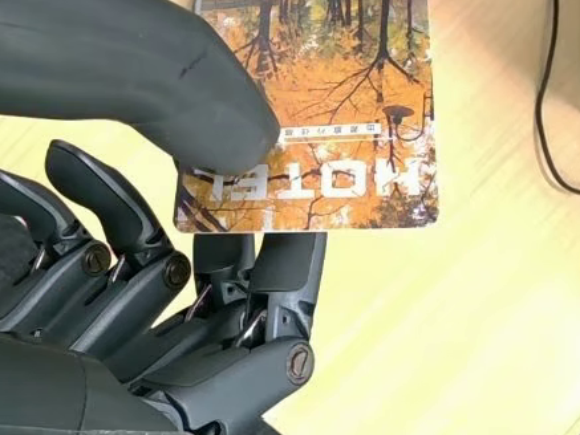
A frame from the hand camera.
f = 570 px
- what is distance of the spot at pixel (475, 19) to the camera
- 18.6 inches
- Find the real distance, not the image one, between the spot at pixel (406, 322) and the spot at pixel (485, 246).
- 3.8 inches
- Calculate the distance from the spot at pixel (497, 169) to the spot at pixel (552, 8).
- 5.6 inches
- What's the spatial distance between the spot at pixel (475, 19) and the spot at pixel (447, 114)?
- 3.1 inches
